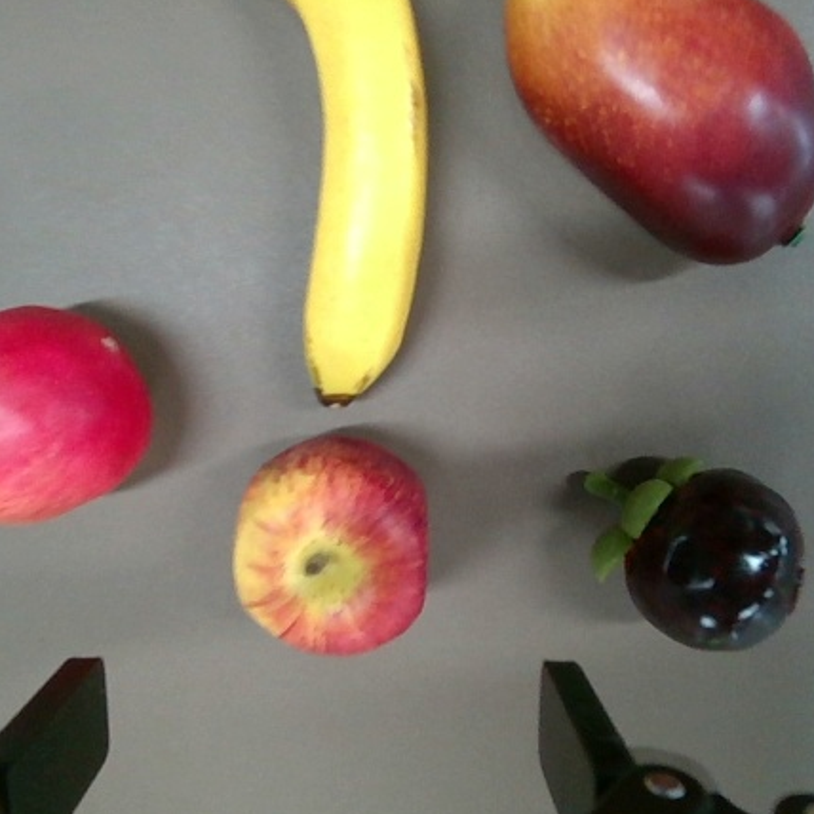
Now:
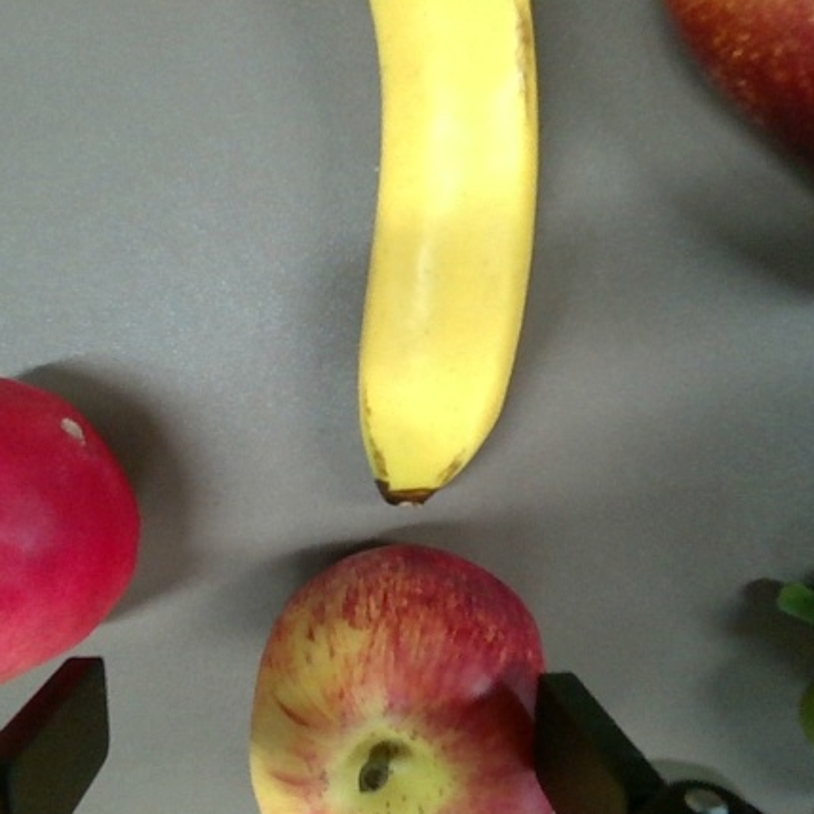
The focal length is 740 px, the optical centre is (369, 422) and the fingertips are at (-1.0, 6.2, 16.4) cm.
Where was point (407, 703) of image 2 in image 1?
[336, 520]
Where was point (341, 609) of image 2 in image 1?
[297, 465]
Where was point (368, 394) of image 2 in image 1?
[309, 328]
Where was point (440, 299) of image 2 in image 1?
[357, 267]
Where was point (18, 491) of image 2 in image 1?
[76, 381]
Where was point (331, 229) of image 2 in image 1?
[292, 215]
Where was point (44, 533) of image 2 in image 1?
[93, 408]
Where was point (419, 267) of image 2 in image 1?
[345, 246]
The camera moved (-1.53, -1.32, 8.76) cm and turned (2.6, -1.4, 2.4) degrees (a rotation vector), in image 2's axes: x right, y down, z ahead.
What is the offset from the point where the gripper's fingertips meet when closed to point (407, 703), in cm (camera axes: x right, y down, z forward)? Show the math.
In image 1: (336, 520)
Lens distortion: small
Corrected for the turn = (336, 520) rotated by (-2.6, 1.4, -2.4) degrees = (359, 555)
Disparity in y = 555 - 703 = -148 px
Pixels from centre = 555 - 422 = 133 px
Depth = (focal length × move down - pixels from centre × move ahead) / disparity = (740 × (-1.32) - 133 × 8.76) / (-148) = (-976.8 - 1165.08) / (-148) = -2141.88 / (-148) = 14.5 cm
Right of the camera = (x - centre x) × depth / focal length = (407 - 369) × 14.5 / 740 = 0.7 cm
Down from the camera = (y - centre y) × depth / focal length = (703 - 422) × 14.5 / 740 = 5.5 cm
From the fingertips = (right, down, depth) - fingertips = (0.7, 5.5, 14.5) - (-1.0, 6.2, 16.4) = (1.7, -0.7, -1.9) cm
Between the fingers? yes
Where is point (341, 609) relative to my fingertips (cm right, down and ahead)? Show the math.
In image 1: (297, 465)
Lens distortion: small
Corrected for the turn = (297, 465) rotated by (-2.6, 1.4, -2.4) degrees = (318, 501)
Disparity in y = 501 - 609 = -108 px
Pixels from centre = 501 - 422 = 79 px
Depth = (focal length × move down - pixels from centre × move ahead) / disparity = (740 × (-1.32) - 79 × 8.76) / (-108) = (-976.8 - 692.04) / (-108) = -1668.84 / (-108) = 15.5 cm
Right of the camera = (x - centre x) × depth / focal length = (341 - 369) × 15.5 / 740 = -0.6 cm
Down from the camera = (y - centre y) × depth / focal length = (609 - 422) × 15.5 / 740 = 3.9 cm
From the fingertips = (right, down, depth) - fingertips = (-0.6, 3.9, 15.5) - (-1.0, 6.2, 16.4) = (0.4, -2.3, -0.9) cm
Between the fingers? no
